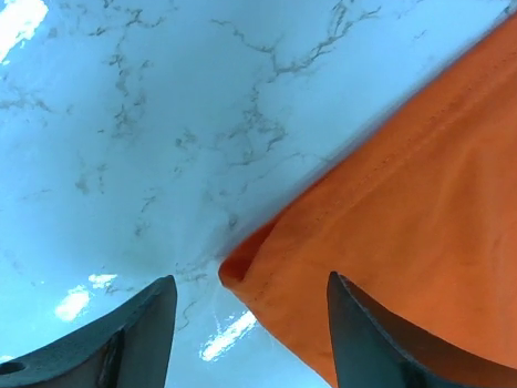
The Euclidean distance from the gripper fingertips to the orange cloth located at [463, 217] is 10.2 cm.
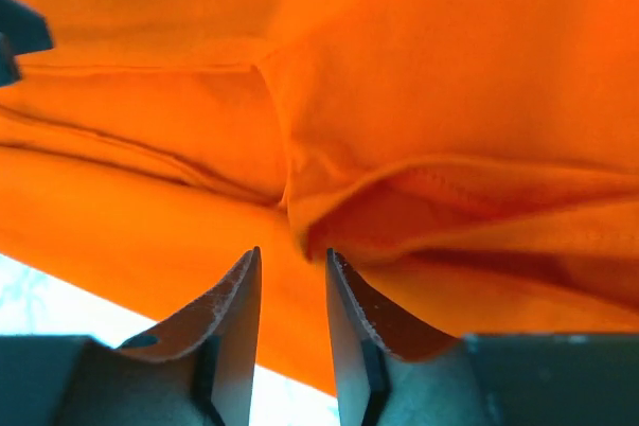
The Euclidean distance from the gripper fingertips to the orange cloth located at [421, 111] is 7.1 cm.
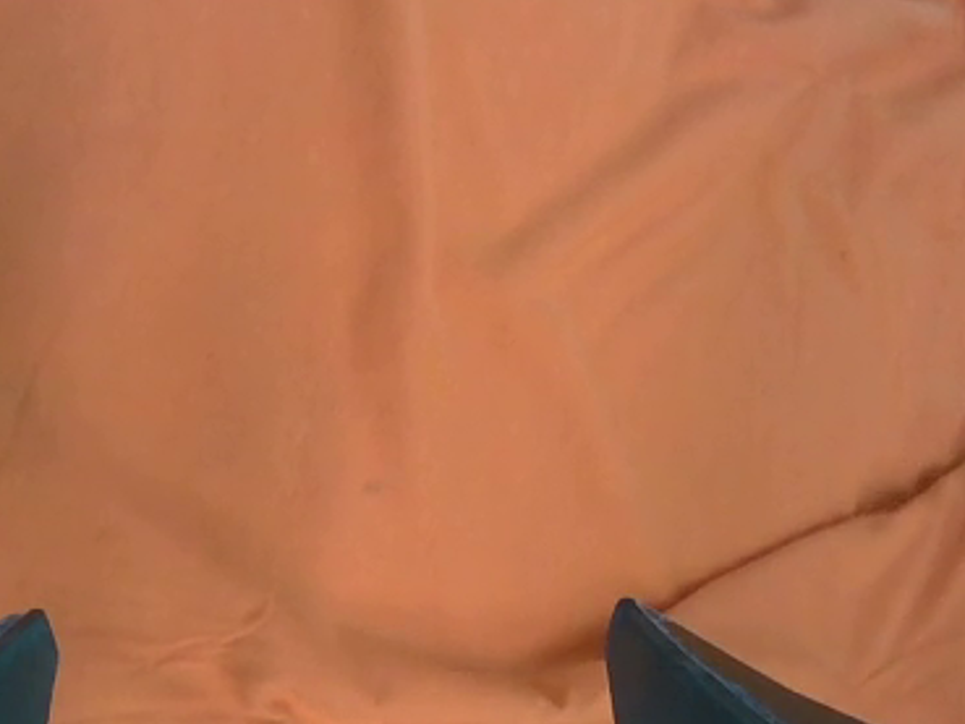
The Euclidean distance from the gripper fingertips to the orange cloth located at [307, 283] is 13.8 cm.
